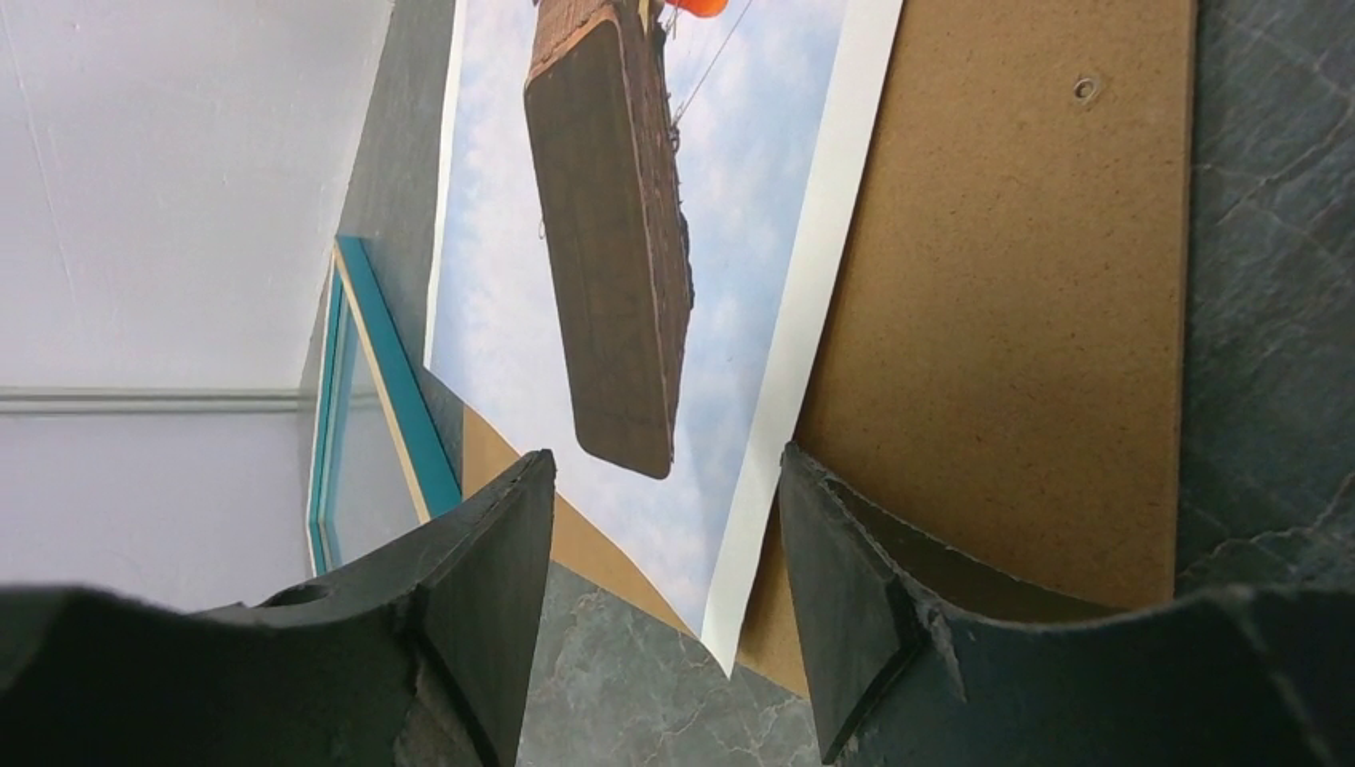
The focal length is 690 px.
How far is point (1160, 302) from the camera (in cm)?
9.9
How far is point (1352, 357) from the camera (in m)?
0.08
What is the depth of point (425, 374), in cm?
42.4
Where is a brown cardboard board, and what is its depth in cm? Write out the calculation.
Location: (989, 414)
Endpoints: (836, 291), (1181, 304)
Apparent size = sqrt((1181 - 836)^2 + (304 - 291)^2) = 345 px
Actual size: about 6.4 cm
Distance from the camera = focal length * actual size / apparent size = 690 * 6.4 / 345 = 12.8 cm
